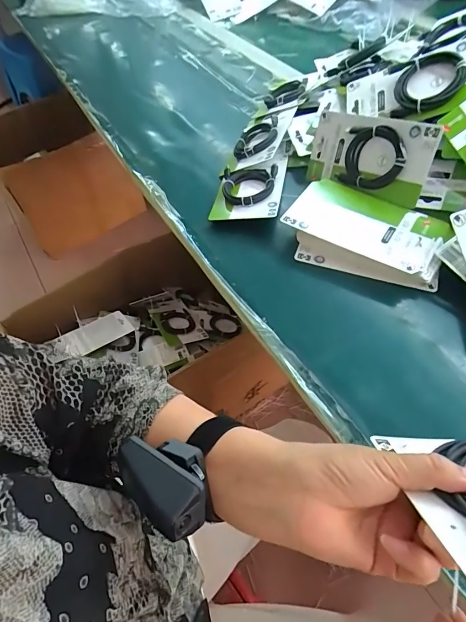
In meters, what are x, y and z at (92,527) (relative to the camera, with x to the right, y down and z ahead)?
(-0.094, 0.144, 0.240)

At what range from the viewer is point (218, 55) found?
3.008 feet

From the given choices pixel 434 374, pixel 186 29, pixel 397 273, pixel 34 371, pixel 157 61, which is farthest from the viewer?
pixel 186 29

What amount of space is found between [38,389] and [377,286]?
400 mm

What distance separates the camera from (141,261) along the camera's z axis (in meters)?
0.944

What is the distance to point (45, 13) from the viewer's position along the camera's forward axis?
1152 millimetres

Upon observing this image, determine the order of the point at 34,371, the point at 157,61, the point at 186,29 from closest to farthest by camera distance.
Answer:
the point at 34,371 → the point at 157,61 → the point at 186,29

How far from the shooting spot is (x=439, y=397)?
15.02 inches

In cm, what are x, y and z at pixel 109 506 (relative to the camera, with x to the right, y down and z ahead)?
(-9.4, 15.0, 27.7)

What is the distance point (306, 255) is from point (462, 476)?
0.334 m

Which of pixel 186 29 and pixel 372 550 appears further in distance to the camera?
pixel 186 29

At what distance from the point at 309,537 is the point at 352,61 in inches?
27.47

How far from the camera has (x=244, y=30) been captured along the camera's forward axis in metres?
1.137

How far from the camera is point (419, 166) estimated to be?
0.477 m

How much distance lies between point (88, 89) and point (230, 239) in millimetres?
923

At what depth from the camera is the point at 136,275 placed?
3.211 ft

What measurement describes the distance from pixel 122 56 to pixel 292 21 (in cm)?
50.0

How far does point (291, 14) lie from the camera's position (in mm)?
1054

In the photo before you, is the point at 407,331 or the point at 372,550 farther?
the point at 407,331

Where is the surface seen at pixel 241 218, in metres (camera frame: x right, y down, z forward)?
(0.012, -0.134, 0.532)

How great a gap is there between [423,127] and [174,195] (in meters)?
0.357

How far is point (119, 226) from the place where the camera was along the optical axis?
5.631 ft

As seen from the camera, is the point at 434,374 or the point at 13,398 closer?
the point at 13,398
